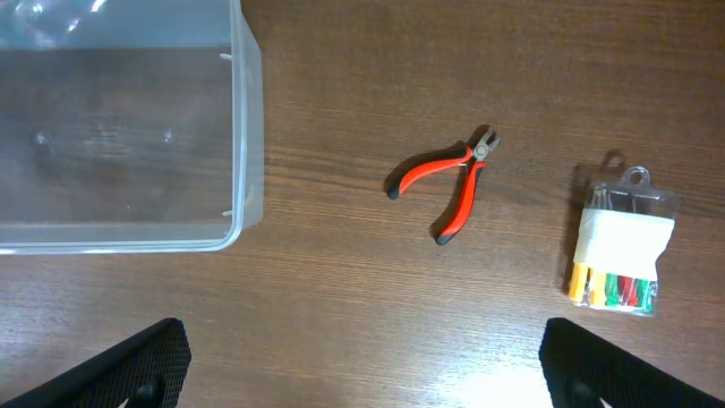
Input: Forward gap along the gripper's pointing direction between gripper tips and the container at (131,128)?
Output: about 26.3 cm
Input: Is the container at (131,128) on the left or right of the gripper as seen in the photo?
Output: left
